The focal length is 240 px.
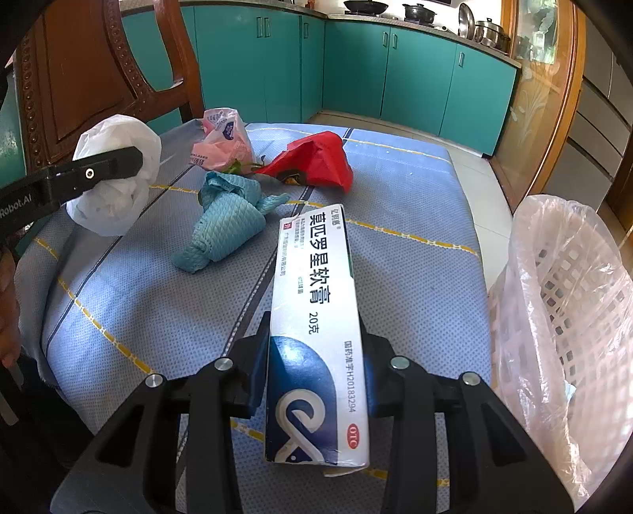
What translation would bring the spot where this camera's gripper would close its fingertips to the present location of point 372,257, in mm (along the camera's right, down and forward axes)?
(38, -36, 28)

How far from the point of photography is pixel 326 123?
4.551ft

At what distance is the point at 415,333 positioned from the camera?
121mm

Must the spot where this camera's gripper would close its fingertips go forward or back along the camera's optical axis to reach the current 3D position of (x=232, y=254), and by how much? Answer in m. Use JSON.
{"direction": "forward", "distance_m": 0.032}

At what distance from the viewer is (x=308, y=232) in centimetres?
12.9

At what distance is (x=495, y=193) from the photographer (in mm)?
1025

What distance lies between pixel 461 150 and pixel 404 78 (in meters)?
0.62

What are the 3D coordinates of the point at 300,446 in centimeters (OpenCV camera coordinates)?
(-0.4, 6.6, 6.6)

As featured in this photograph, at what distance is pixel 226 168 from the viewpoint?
0.20 metres

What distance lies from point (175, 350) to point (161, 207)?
0.499ft

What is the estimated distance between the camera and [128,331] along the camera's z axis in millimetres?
120

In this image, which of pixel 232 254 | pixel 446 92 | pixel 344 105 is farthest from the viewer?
pixel 344 105

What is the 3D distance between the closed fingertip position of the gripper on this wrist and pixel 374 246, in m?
0.07

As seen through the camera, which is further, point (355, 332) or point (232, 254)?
point (232, 254)

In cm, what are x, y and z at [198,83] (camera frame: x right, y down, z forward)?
(-18.8, -28.2, 28.8)

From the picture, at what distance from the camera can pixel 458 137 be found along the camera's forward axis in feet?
4.15

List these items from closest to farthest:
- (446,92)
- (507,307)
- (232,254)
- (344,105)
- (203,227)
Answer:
(507,307)
(203,227)
(232,254)
(446,92)
(344,105)

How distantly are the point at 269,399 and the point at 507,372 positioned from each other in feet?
0.39

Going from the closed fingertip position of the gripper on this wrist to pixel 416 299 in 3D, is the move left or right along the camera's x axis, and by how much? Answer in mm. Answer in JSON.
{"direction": "right", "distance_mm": 61}

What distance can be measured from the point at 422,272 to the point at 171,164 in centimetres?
31.5

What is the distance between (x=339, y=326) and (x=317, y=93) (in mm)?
1664

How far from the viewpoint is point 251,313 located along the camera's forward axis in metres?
0.13

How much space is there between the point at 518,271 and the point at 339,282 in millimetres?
93

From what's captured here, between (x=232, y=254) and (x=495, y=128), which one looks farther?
(x=495, y=128)

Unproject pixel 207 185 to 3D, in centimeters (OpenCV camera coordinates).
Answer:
(-7.6, -5.1, 15.8)

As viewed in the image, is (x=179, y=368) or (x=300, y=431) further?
(x=179, y=368)

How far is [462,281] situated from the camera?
0.462 feet
